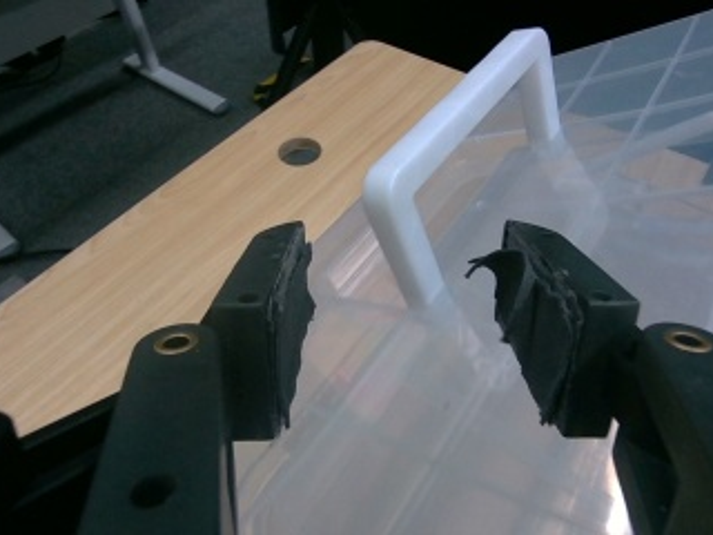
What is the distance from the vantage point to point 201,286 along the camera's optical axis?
0.445m

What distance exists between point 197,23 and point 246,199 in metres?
1.865

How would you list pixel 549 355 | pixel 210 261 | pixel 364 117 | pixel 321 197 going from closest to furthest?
pixel 549 355 < pixel 210 261 < pixel 321 197 < pixel 364 117

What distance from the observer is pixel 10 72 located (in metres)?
1.795

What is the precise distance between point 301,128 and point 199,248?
202 mm

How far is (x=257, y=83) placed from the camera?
1.762 m

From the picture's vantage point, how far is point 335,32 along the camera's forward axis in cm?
140.9

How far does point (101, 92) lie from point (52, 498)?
6.523ft

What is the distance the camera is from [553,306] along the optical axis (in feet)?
0.265

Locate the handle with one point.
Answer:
[455, 119]

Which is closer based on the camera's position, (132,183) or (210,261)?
(210,261)

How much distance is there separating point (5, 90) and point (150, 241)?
1.745 m

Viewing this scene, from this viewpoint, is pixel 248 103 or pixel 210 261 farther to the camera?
pixel 248 103

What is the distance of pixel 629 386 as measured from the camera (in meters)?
0.071

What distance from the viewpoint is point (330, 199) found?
50.7cm

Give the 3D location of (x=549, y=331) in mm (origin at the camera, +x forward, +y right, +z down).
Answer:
(82, 33, 11)

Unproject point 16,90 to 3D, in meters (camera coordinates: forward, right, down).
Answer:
(1.739, -1.206, -0.630)

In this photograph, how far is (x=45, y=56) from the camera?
1818 millimetres
